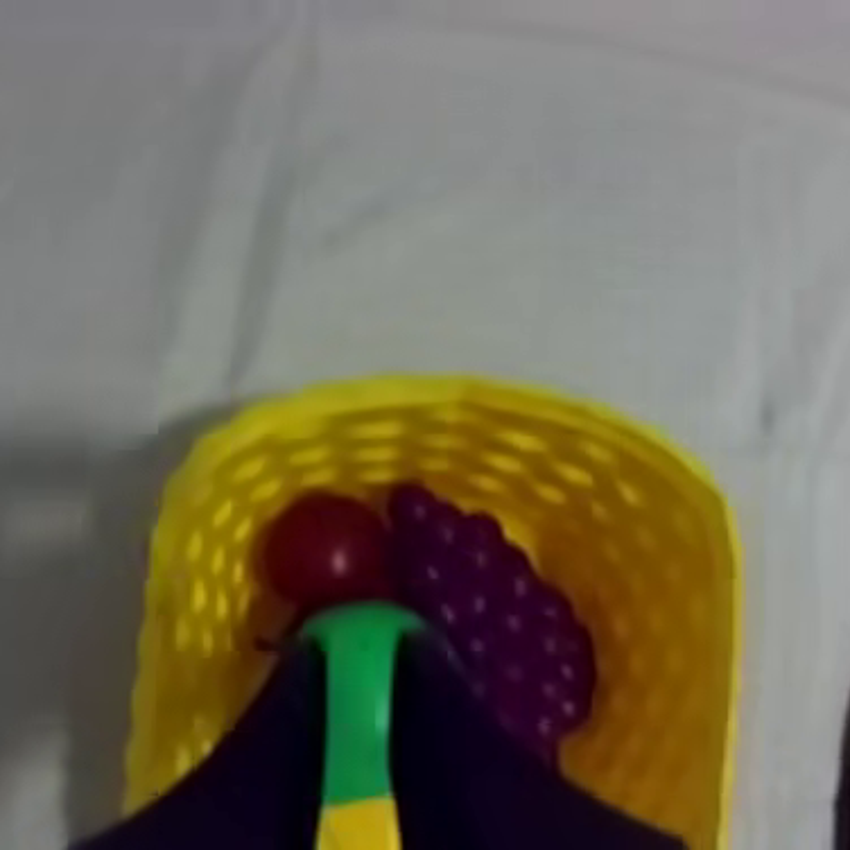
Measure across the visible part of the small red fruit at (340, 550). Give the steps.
Physical size ≈ 5.1 cm
Edges: (257, 556), (388, 547)
Size in the image = sqrt((388 - 257)^2 + (556 - 547)^2) = 131 px
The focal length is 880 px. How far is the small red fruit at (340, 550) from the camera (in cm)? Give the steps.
Distance = focal length * physical size / size in the image = 880 * 5.1 / 131 = 34.3 cm
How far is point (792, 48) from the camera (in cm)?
45.0
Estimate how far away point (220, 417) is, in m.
0.40
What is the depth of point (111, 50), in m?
0.46
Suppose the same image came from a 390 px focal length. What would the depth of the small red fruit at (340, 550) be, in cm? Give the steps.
Distance = focal length * physical size / size in the image = 390 * 5.1 / 131 = 15.2 cm
